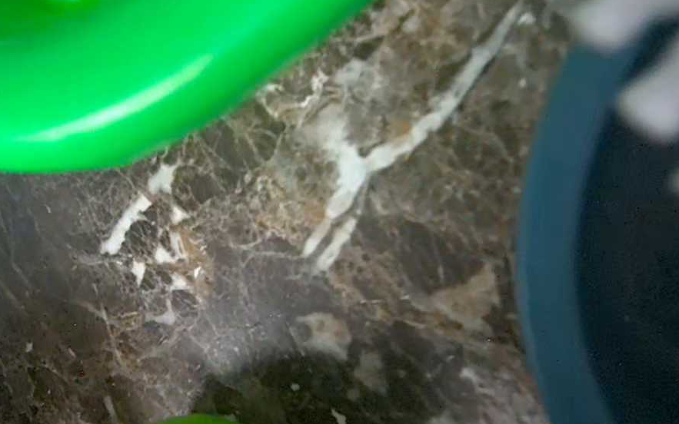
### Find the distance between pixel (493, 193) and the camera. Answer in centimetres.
13.7 centimetres

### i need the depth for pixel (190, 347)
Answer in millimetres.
156 millimetres

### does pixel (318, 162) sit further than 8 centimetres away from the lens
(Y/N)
Y

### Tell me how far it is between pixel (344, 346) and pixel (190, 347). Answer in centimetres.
4.9 centimetres

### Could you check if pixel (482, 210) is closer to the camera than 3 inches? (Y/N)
N

